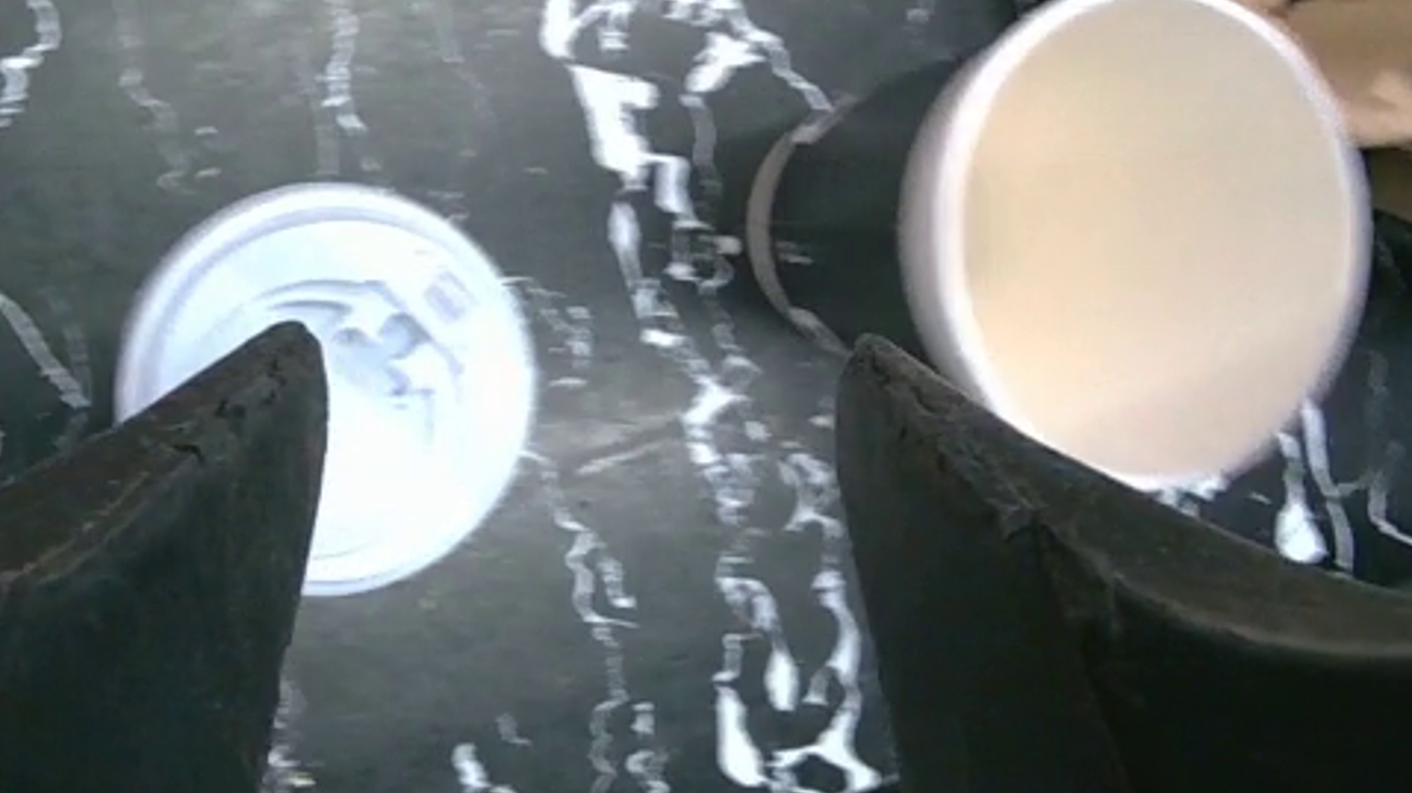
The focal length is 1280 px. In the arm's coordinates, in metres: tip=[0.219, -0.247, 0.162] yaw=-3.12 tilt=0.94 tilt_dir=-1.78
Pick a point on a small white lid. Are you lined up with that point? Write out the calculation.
Small white lid: at (358, 316)
Where the gripper would land, going straight down: (405, 308)
Offset right in the image ≈ -0.010 m
Offset up in the image ≈ -0.002 m
Image right, in the arm's axes = (cos(yaw), sin(yaw)) = (cos(-3.12), sin(-3.12)) = (-1.000, -0.022)
Image up, in the arm's axes = (-sin(yaw), cos(yaw)) = (0.022, -1.000)
Move = offset right × image right + offset up × image up = -0.010 × (-1.000, -0.022) + (-0.002) × (0.022, -1.000) = (0.010, 0.002) m
Target = tip + move = (0.219, -0.247) + (0.010, 0.002) = (0.229, -0.245) m
Length of the move = √(0.010² + 0.002²) = 0.010 m
Lined up (within 0.02 m)? 0.010 < 0.02, so yes
